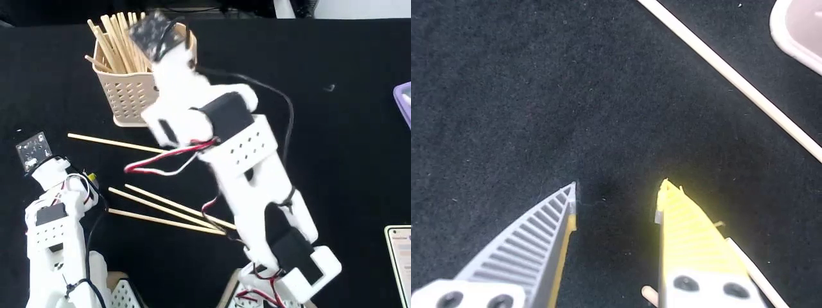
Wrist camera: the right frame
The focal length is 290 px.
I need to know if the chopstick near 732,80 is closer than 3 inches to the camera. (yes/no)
no

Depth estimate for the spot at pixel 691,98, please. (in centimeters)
15.7 centimeters

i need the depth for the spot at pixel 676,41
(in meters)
0.158 meters

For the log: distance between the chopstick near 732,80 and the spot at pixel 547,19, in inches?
4.1 inches

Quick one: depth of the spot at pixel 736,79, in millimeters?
160 millimeters

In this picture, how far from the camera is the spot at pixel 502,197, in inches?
5.6 inches

